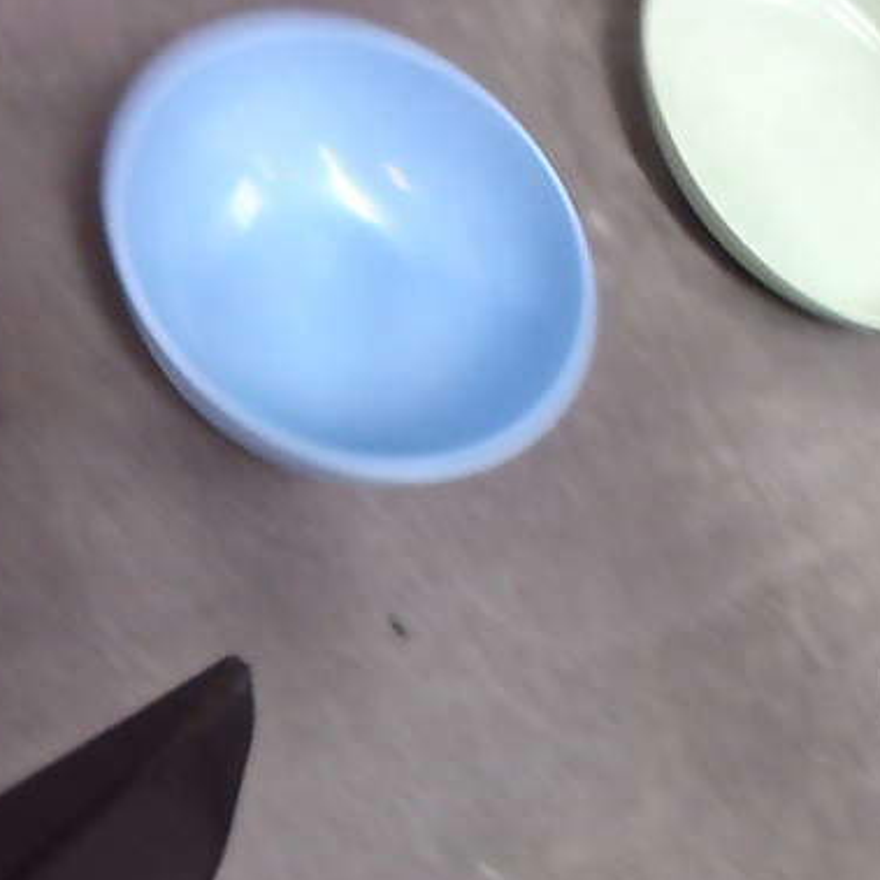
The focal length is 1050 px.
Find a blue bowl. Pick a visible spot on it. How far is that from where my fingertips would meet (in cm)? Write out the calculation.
Where the fingertips would meet: at (585, 681), depth ≈ 12.3 cm
Blue bowl: at (347, 249), depth ≈ 33.7 cm
Ahead = object depth - fingertip depth = 33.7 - 12.3 = 21.4 cm
Right of the fingertips ≈ -7.4 cm
Down from the fingertips ≈ -8.7 cm
Total distance = √(ahead² + right² + down²) = √(21.4² + (-7.4)² + (-8.7)²) = 24.3 cm
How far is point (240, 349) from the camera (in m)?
0.310
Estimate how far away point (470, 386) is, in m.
0.327
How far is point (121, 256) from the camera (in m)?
0.255
